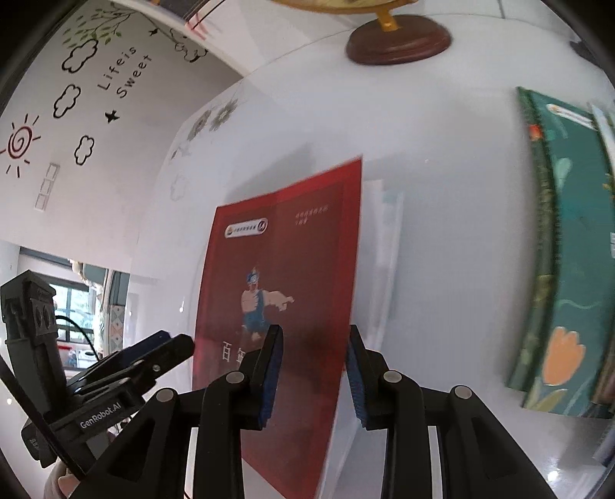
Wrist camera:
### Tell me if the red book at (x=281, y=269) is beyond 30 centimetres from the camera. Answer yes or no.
no

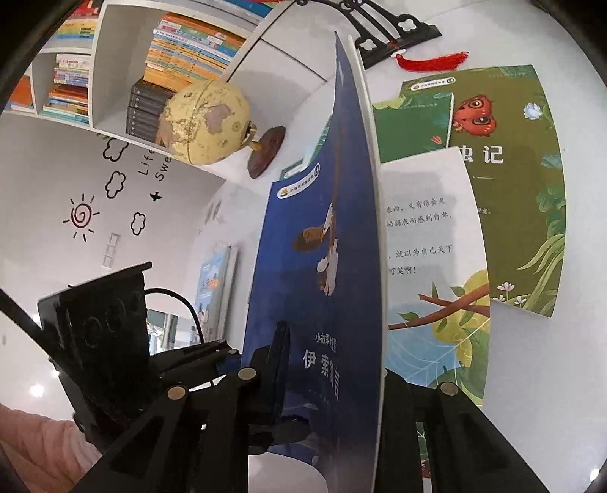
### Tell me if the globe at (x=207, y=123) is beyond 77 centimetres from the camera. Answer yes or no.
no

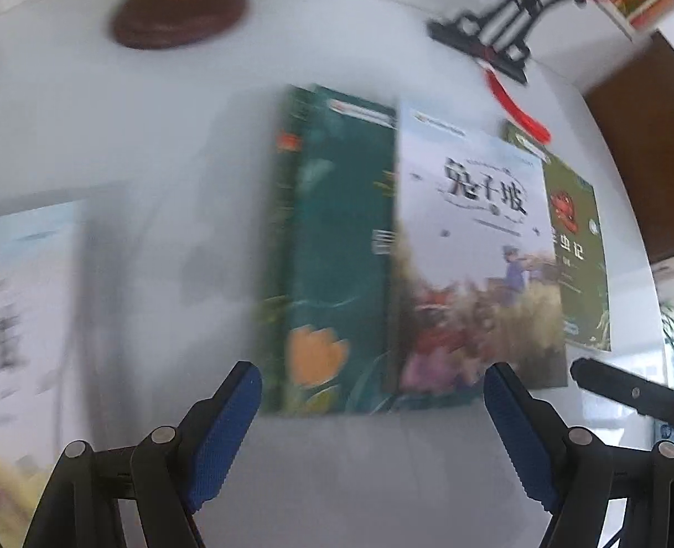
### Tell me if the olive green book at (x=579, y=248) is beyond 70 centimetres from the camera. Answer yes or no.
no

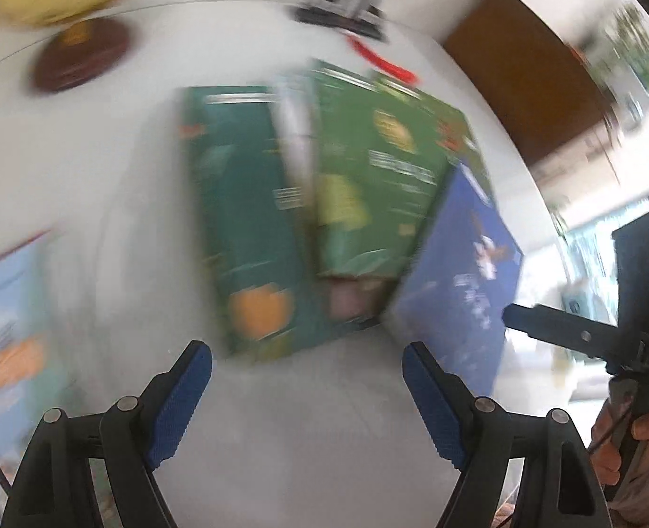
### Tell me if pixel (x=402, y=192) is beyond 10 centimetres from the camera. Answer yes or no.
yes

